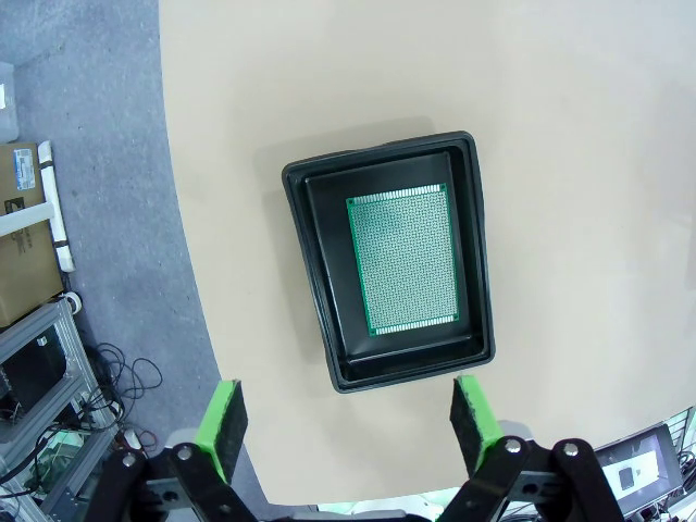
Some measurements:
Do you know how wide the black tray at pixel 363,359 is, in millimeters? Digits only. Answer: 133
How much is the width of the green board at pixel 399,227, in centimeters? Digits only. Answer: 7.8
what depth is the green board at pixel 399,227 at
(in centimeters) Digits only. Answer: 30.4
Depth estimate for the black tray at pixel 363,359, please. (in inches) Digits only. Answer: 13.2
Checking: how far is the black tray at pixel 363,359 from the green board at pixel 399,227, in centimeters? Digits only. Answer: 11.9
